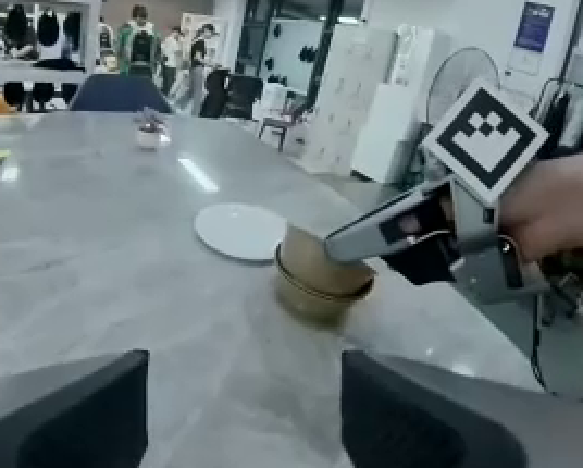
What's the 3D distance the surface at column 309, row 331 to the surface at column 479, row 336? Roughly is fine. Answer: 24cm
Is it the surface at column 549, row 212 or the surface at column 209, row 260 that's closer to the camera? Answer: the surface at column 549, row 212
need distance the surface at column 462, row 75 to the surface at column 196, row 277
Roughly is fine. Answer: 356cm
Find the real distance, not the image one, between the surface at column 333, row 301 and the surface at column 549, row 212. Roughly is fine. Answer: 21cm
How far off is the surface at column 196, row 277 from whoever took this picture? Roughly is fine. Answer: 38cm
depth from camera for the surface at column 309, row 331
Roughly is fine. Answer: 35cm
